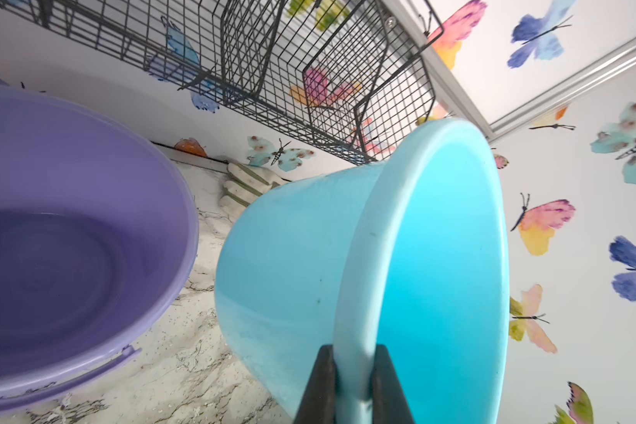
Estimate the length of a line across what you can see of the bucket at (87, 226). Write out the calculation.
Actual size ≈ 20.6 cm
Edge pixels: (85, 109), (85, 382)
Size in pixels = 382 - 109 = 273 px
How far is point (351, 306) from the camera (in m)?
0.07
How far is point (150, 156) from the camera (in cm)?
25.2
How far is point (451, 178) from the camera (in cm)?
15.9
